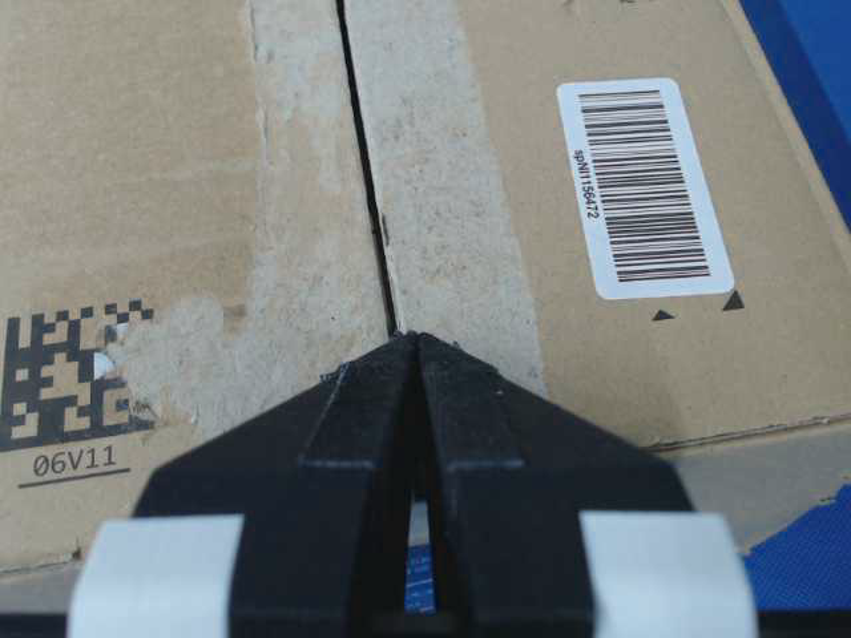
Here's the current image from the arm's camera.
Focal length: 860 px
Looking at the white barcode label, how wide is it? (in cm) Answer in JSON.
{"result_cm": 2.7}

